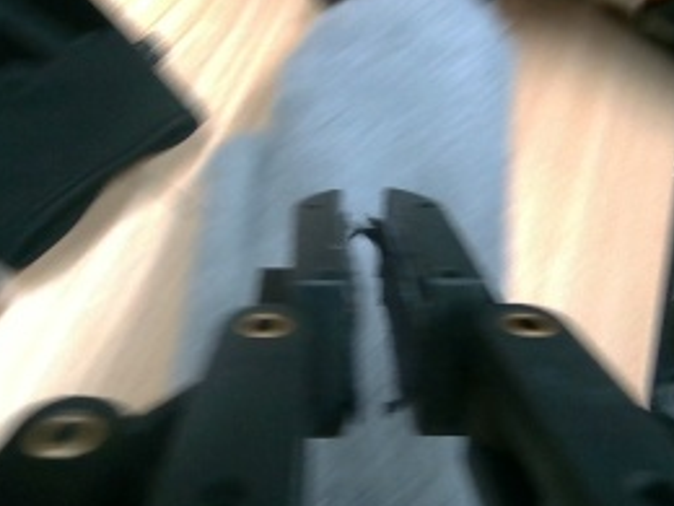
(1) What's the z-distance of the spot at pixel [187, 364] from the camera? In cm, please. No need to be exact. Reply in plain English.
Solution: The depth of the spot at pixel [187, 364] is 18 centimetres.
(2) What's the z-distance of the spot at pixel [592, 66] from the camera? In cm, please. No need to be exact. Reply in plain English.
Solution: The depth of the spot at pixel [592, 66] is 29 centimetres.
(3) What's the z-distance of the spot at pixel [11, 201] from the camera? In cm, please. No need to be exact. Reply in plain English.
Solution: The depth of the spot at pixel [11, 201] is 17 centimetres.
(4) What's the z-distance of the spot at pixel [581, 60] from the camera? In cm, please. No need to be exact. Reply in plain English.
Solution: The depth of the spot at pixel [581, 60] is 29 centimetres.
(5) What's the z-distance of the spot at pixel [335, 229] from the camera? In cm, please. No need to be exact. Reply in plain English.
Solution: The depth of the spot at pixel [335, 229] is 10 centimetres.
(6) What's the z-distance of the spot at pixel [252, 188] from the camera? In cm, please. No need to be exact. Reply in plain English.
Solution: The depth of the spot at pixel [252, 188] is 20 centimetres.
